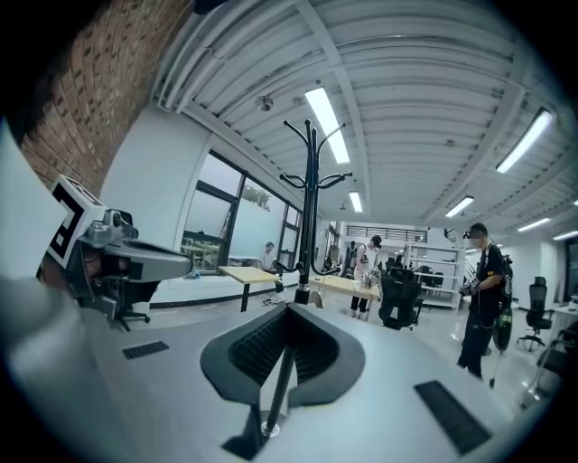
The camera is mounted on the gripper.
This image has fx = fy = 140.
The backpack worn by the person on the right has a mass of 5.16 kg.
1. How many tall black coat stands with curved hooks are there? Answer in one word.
One
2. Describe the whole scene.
A wide-angle view shows a bright, open workspace with a white ceiling, strip lights and windows along one side. People are among tables and office chairs, with white shelving at the back. Dark gripper parts are in the foreground.
3. Taking depth into account, what's the distance between pixel column 350, row 121 and the rack @ column 311, row 199? Report lengths in m. Leave out the unit.
1.80
4. camera-to-pixel column 261, row 184 minus camera-to-rack @ column 311, row 199? Report lengths in m. Leave out the unit.
2.59
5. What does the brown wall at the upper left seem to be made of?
Brick
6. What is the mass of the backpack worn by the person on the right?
5.16 kg
